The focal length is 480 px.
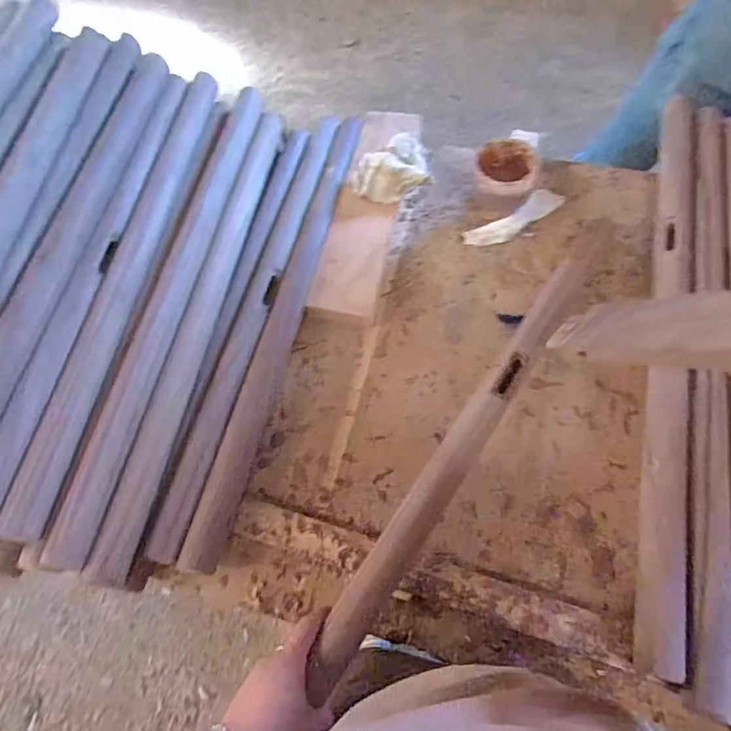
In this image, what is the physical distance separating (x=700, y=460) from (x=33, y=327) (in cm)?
72.9

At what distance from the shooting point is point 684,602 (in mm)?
451

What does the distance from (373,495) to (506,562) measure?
0.524ft

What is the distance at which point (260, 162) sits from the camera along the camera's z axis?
71.9cm

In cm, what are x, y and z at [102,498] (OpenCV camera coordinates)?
(-27.2, 13.8, 49.5)

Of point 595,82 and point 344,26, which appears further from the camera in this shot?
point 344,26

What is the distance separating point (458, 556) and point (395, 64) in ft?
6.920

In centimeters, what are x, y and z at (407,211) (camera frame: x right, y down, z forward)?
(6.5, -23.7, 73.5)

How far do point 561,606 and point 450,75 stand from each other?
1.988m

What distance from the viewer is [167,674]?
1.133m

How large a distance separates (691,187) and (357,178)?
1.521 ft

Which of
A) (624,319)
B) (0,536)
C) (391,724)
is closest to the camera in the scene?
(391,724)

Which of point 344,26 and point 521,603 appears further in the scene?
point 344,26

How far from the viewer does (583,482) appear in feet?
1.795

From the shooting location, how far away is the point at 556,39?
2.045 metres

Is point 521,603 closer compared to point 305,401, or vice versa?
point 521,603

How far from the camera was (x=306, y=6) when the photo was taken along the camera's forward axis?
2.262m

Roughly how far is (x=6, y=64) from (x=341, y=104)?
1.501 metres

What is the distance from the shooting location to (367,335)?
645mm

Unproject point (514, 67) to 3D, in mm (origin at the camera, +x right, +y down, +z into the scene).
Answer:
(610, -1221, 1962)

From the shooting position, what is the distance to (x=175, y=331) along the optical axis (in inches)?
23.17

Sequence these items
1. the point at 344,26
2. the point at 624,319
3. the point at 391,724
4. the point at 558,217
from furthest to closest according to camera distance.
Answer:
1. the point at 344,26
2. the point at 558,217
3. the point at 624,319
4. the point at 391,724

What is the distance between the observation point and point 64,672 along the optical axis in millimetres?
1159
